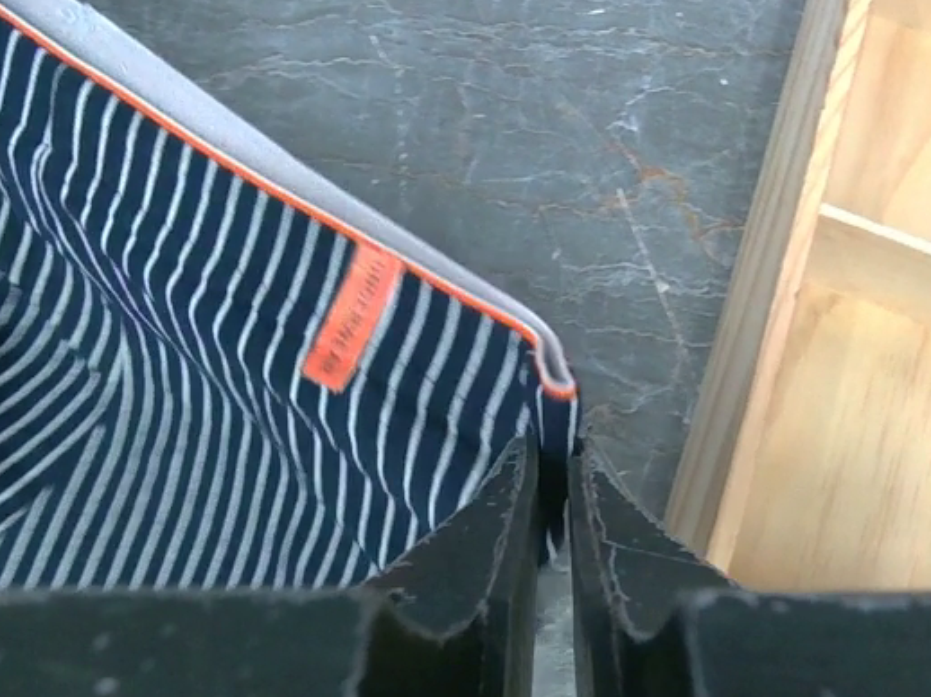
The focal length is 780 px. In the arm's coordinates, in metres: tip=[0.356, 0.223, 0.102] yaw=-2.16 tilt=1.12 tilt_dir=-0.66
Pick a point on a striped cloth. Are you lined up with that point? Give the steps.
Striped cloth: pixel (76, 433)
Spot straight below the gripper: (553, 452)
Error right in the picture ≈ -0.126 m
Error up in the picture ≈ 0.013 m
Picture right, in the arm's axes = (cos(yaw), sin(yaw)) = (cos(-2.16), sin(-2.16)) = (-0.556, -0.831)
Picture up, in the arm's axes = (-sin(yaw), cos(yaw)) = (0.831, -0.556)
Move = error right × picture right + error up × picture up = -0.126 × (-0.556, -0.831) + 0.013 × (0.831, -0.556) = (0.081, 0.097) m
Target = tip + move = (0.356, 0.223) + (0.081, 0.097) = (0.437, 0.320) m
Length of the move = √(0.081² + 0.097²) = 0.126 m
Lined up (within 0.02 m)? 0.126 ≥ 0.02, so no
